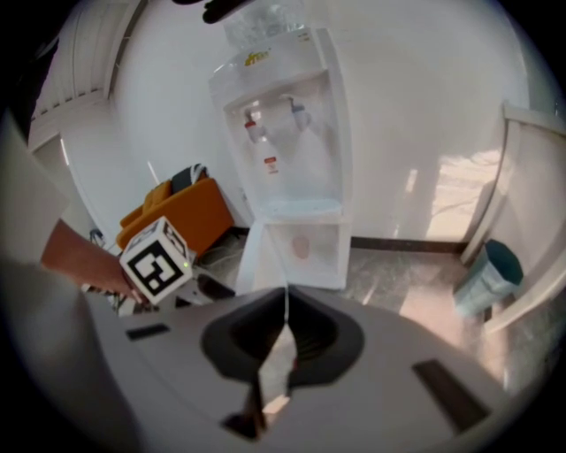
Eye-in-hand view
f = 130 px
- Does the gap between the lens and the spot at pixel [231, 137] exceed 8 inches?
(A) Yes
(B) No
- A
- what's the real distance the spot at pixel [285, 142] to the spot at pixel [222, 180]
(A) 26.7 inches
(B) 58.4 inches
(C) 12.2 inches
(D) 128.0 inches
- A
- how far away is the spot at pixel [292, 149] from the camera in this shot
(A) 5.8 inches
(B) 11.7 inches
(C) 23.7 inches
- B
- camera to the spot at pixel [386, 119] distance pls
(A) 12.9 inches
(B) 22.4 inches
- A
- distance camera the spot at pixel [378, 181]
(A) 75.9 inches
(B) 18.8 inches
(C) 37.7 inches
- B
